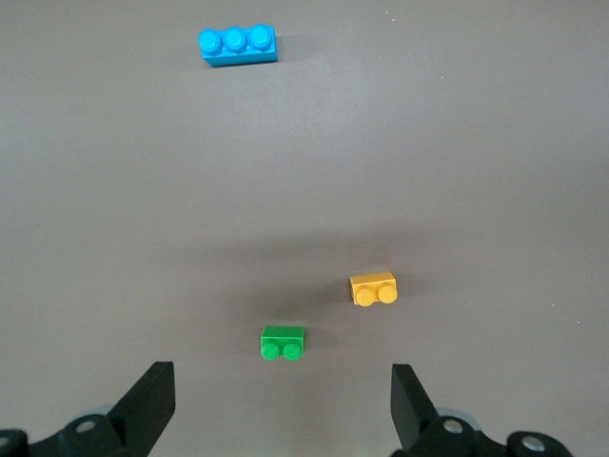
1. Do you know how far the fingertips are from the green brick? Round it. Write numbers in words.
thirty-nine centimetres
